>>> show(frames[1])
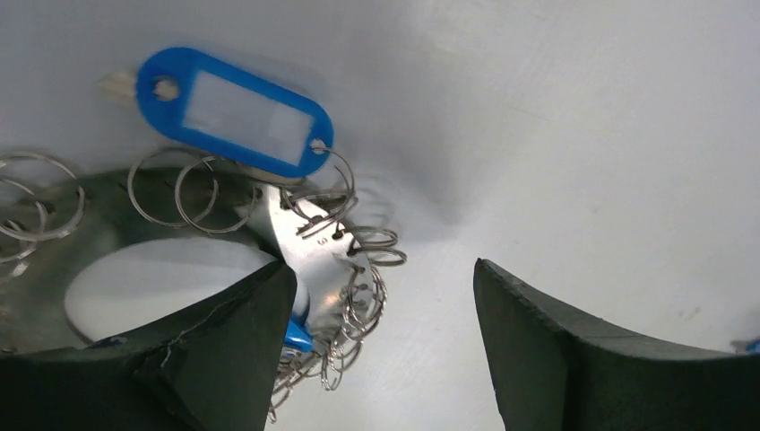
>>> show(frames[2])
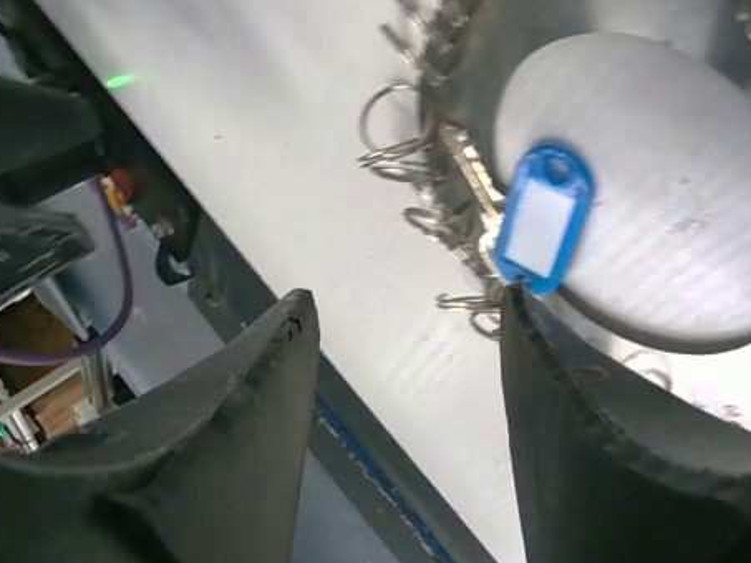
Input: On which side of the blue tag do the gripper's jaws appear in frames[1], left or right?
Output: Right.
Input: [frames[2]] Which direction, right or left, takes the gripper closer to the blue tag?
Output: Right.
